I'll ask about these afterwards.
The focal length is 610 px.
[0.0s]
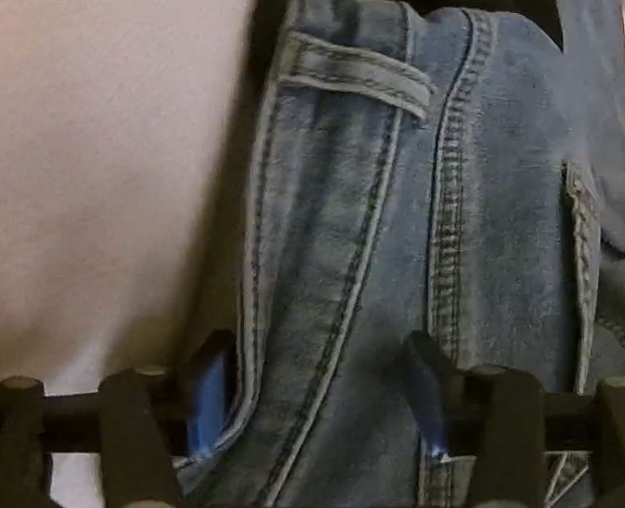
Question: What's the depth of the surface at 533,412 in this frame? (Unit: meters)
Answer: 0.084 meters

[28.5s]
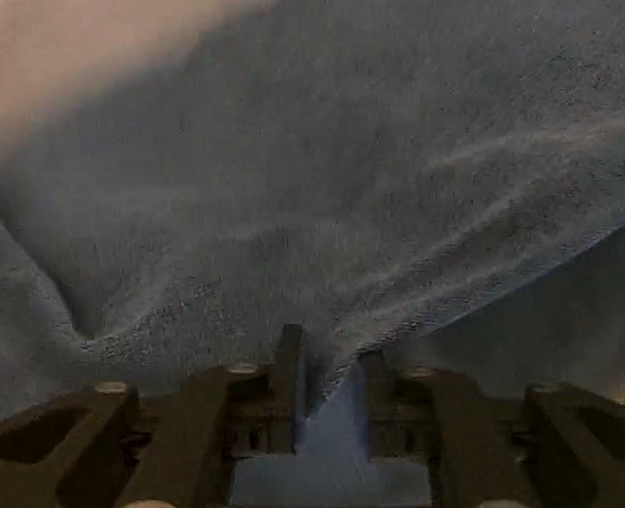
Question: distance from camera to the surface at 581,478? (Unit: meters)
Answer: 0.065 meters

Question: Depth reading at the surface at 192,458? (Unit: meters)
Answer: 0.072 meters

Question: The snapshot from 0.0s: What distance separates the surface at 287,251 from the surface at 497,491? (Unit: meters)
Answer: 0.089 meters

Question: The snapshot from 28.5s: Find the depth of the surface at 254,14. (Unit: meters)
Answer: 0.245 meters

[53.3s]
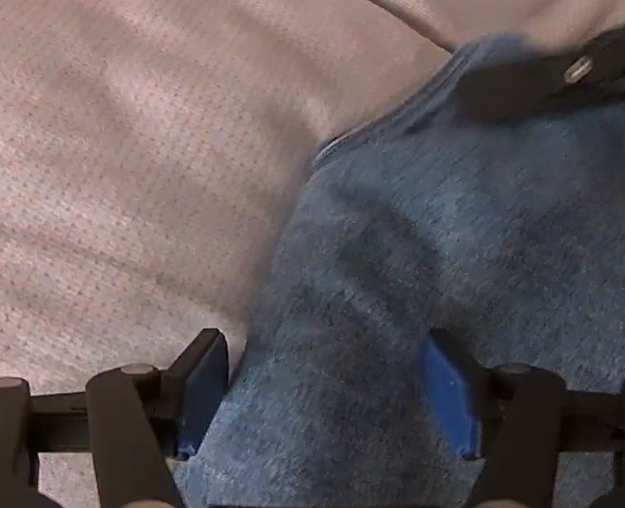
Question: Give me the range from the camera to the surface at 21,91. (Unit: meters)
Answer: 0.172 meters

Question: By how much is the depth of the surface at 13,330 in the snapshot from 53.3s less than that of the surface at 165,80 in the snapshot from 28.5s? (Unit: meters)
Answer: 0.078 meters

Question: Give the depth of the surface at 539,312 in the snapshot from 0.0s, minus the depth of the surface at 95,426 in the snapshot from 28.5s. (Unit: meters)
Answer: 0.081 meters

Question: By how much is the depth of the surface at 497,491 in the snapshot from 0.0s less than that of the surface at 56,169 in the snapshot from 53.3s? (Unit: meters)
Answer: 0.107 meters

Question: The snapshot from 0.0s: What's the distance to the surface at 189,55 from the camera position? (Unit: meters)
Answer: 0.122 meters

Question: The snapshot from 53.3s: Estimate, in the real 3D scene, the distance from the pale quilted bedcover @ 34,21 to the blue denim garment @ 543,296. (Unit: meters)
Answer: 0.185 meters

